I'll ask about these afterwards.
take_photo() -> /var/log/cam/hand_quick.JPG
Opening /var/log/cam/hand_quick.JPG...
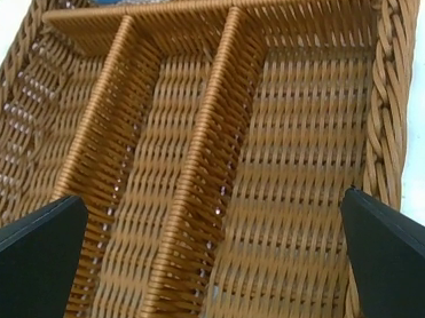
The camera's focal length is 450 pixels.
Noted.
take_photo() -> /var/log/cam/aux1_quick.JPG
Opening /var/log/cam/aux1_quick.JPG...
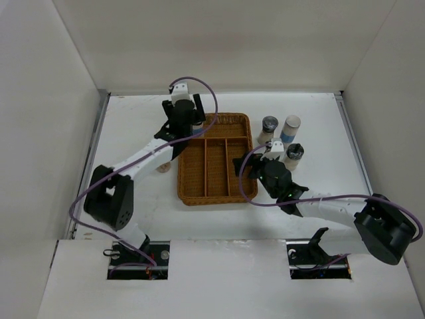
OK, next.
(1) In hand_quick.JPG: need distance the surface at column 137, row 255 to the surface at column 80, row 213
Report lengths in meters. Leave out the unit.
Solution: 0.155
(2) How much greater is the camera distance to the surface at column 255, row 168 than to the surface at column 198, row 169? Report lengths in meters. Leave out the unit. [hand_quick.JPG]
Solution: 0.037
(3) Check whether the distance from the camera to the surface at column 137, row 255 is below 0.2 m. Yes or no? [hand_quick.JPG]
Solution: no
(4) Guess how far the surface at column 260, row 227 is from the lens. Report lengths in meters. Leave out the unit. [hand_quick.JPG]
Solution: 0.265
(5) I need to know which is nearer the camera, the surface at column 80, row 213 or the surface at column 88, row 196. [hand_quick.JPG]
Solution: surface at column 80, row 213
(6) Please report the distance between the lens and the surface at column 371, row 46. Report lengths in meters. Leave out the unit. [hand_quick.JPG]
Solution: 0.273
